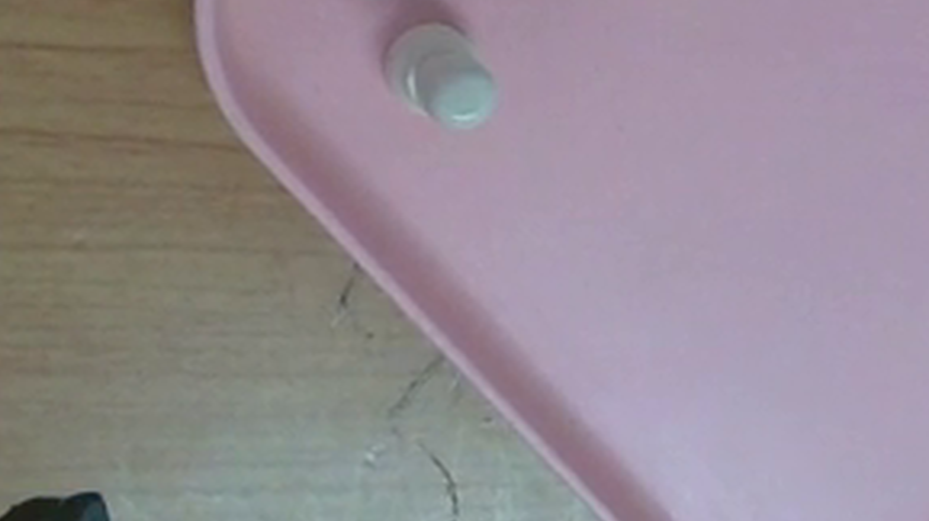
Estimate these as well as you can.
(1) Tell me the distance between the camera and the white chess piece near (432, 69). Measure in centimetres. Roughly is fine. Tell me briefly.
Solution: Close to 21 centimeters.
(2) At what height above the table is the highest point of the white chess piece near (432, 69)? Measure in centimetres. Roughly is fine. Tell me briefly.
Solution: It reaches 3 centimeters.
